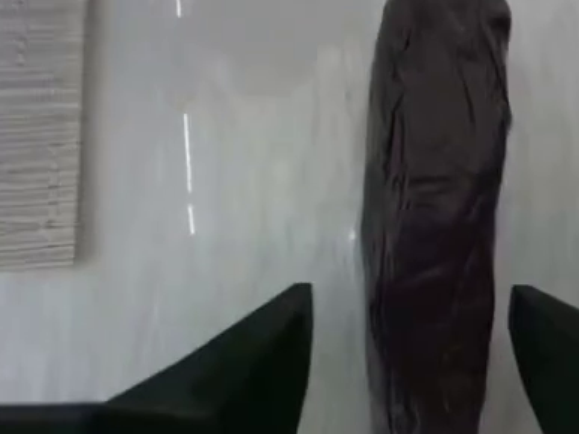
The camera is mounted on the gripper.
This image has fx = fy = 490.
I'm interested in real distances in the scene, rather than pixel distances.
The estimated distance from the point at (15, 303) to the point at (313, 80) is 9.7 centimetres.
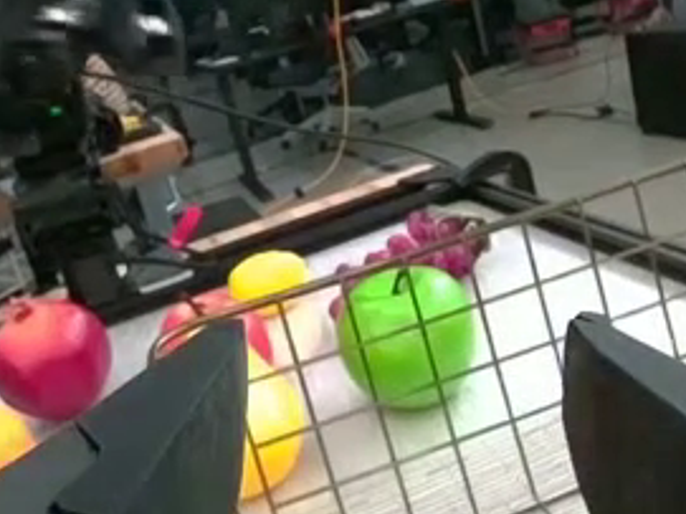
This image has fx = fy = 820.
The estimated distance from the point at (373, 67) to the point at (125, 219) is 418.0 centimetres.
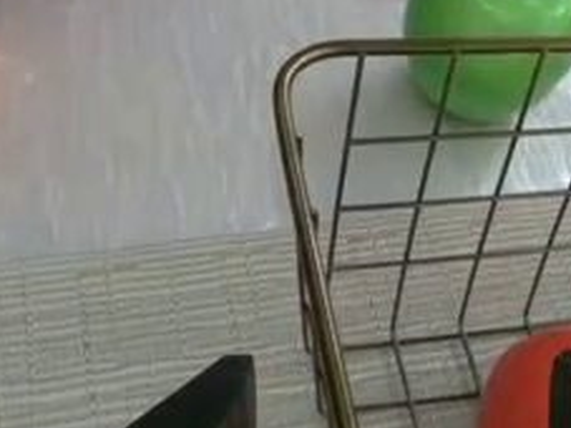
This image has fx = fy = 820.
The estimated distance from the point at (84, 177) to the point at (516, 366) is 19.6 centimetres.
